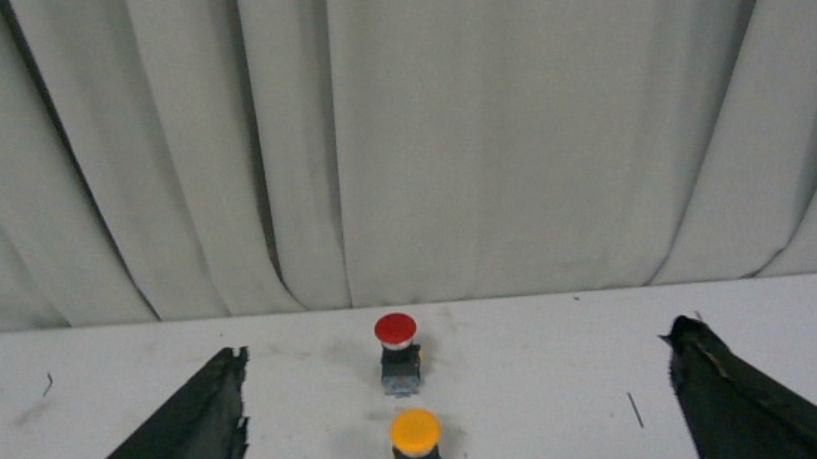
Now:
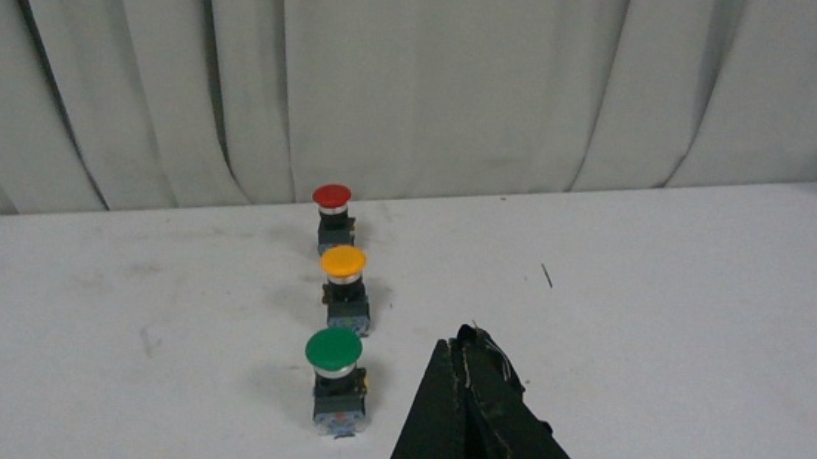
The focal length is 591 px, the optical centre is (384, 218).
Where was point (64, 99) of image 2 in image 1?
[109, 227]
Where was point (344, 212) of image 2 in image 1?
[409, 346]
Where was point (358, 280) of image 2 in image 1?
[433, 451]
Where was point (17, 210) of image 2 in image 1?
[69, 324]
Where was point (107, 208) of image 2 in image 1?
[159, 319]
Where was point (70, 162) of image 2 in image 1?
[118, 281]
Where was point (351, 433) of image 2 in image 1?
out of view
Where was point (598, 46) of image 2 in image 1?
[686, 147]
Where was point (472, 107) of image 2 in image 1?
[543, 214]
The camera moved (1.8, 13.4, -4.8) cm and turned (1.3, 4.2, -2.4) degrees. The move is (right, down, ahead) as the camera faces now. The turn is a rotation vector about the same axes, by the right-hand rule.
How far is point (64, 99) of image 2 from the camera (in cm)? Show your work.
Match in image 1: (109, 227)
Lens distortion: small
Corrected for the turn = (109, 227) rotated by (-1.3, -4.2, 2.4) degrees = (54, 228)
Shift in y = 228 - 99 = 129 px
Pixels from centre = 228 - 218 = 10 px
Depth = (focal length · move down - pixels from centre · move ahead) / shift = (591 · 13.4 - 10 · (-4.8)) / 129 = (7919.4 - (-48)) / 129 = 7967.4 / 129 = 61.8 cm
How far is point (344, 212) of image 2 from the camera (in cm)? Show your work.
Match in image 1: (409, 346)
Lens distortion: small
Corrected for the turn = (409, 346) rotated by (-1.3, -4.2, 2.4) degrees = (360, 360)
Shift in y = 360 - 212 = 148 px
Pixels from centre = 360 - 218 = 142 px
Depth = (focal length · move down - pixels from centre · move ahead) / shift = (591 · 13.4 - 142 · (-4.8)) / 148 = (7919.4 - (-681.6)) / 148 = 8601 / 148 = 58.1 cm
